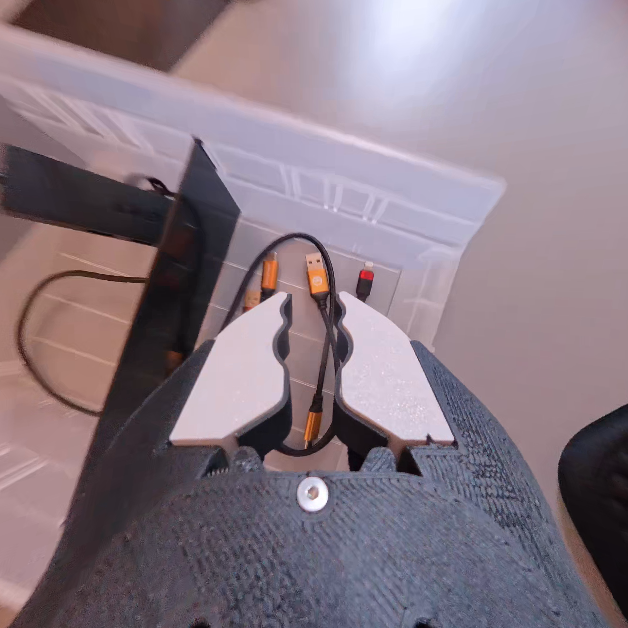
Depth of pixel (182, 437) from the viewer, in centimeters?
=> approx. 6.3 cm
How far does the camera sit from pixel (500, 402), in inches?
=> approx. 7.8 in
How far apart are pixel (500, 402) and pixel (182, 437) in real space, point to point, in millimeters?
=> approx. 220 mm
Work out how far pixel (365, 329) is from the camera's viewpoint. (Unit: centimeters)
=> approx. 10.1 cm
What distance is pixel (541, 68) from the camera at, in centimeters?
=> approx. 20.1 cm
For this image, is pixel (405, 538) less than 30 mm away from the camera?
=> nope
